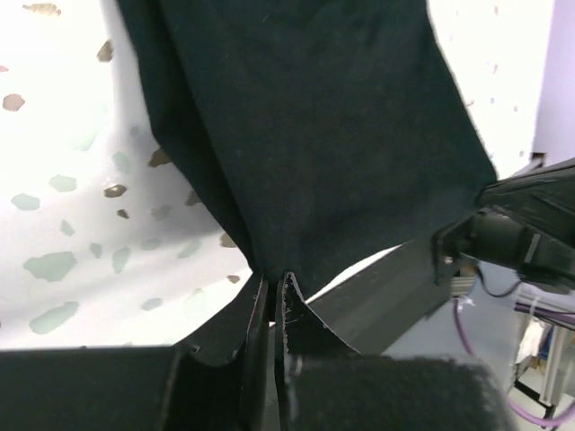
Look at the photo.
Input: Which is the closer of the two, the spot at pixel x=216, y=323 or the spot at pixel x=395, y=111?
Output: The spot at pixel x=216, y=323
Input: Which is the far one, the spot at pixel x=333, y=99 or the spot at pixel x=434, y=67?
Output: The spot at pixel x=434, y=67
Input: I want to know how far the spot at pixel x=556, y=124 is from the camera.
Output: About 605 millimetres
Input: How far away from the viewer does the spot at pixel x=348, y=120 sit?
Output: About 255 millimetres
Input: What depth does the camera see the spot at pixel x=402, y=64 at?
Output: About 284 millimetres
